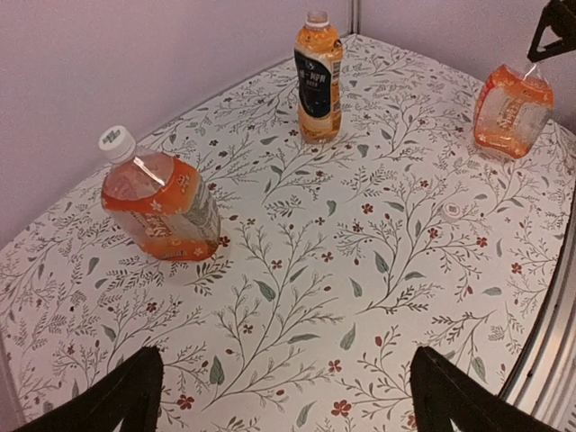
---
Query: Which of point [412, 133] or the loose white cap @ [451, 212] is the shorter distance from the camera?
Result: Of point [412, 133] and the loose white cap @ [451, 212], the shallower in depth is the loose white cap @ [451, 212].
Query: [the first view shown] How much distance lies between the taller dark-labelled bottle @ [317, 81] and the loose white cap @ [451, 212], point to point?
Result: Measured in 3D, the distance from the taller dark-labelled bottle @ [317, 81] to the loose white cap @ [451, 212] is 0.264 m.
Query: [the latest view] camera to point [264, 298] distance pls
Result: Point [264, 298] has a depth from the camera of 0.344 m.
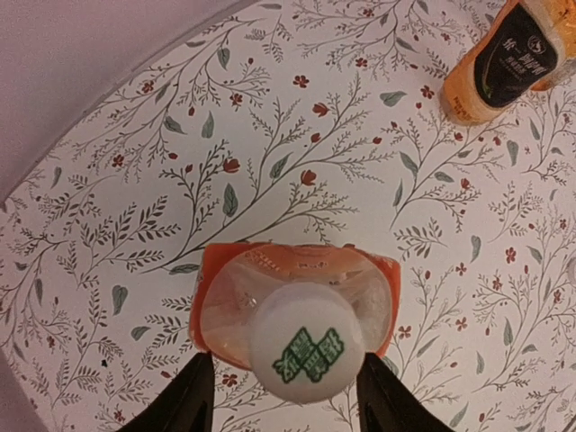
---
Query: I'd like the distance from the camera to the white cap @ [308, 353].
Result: Measured from the camera, the white cap @ [308, 353] is 0.075 m away.
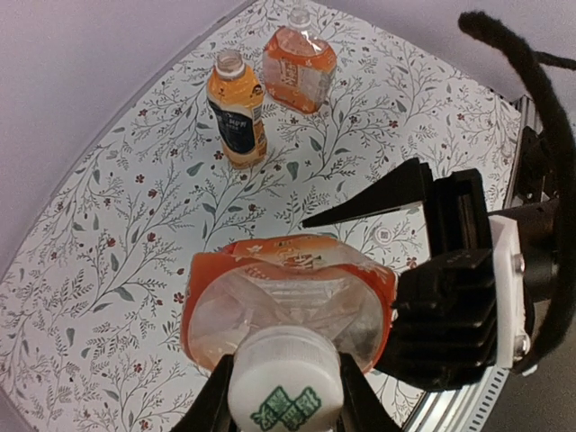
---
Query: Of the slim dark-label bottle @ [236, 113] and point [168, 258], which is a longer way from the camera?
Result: Comparing point [168, 258] and the slim dark-label bottle @ [236, 113], the more distant object is point [168, 258].
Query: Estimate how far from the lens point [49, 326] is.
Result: The distance between the lens and point [49, 326] is 0.389 m.
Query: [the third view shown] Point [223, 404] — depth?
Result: From where the picture was taken, point [223, 404] is about 0.065 m away.
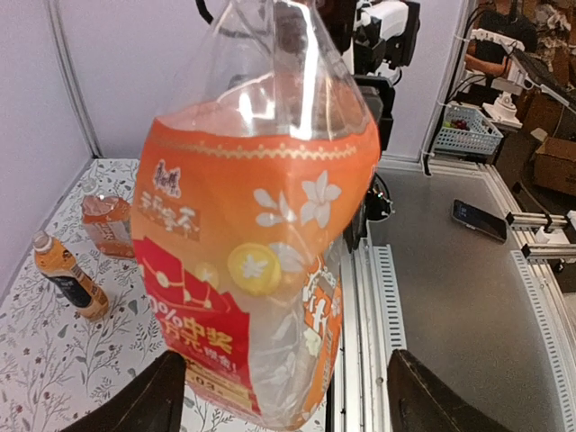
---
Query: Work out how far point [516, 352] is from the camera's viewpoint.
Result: The depth at point [516, 352] is 0.434 m.
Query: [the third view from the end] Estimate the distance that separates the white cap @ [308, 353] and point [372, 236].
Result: As the crow flies, the white cap @ [308, 353] to point [372, 236] is 0.212 m.
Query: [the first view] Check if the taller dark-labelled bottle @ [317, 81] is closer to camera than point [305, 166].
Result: yes
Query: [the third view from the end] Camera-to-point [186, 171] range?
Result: The distance between the lens and point [186, 171] is 0.289 m.
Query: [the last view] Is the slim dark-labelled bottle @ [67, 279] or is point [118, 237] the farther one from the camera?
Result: As for the slim dark-labelled bottle @ [67, 279] and point [118, 237], the farther away is point [118, 237].
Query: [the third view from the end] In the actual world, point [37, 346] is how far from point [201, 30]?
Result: distance from point [37, 346] to point [201, 30] is roughly 0.432 m
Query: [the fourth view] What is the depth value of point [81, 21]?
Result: Relative to the camera, point [81, 21] sits at a depth of 0.576 m.
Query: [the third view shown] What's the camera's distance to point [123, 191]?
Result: As far as I can tell, point [123, 191] is 0.472 m from the camera.
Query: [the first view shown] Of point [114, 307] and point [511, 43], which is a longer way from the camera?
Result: Of point [114, 307] and point [511, 43], the more distant from the viewpoint is point [511, 43].
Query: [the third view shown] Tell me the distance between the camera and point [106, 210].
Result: Looking through the camera, point [106, 210] is about 0.460 m away.
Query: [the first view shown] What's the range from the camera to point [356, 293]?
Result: The distance from the camera to point [356, 293] is 0.337 m.
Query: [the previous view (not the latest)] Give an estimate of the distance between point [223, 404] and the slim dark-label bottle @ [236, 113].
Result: The 3D distance between point [223, 404] and the slim dark-label bottle @ [236, 113] comes to 0.321 m.
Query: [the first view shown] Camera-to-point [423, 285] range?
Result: Point [423, 285] lies at roughly 0.333 m from the camera.
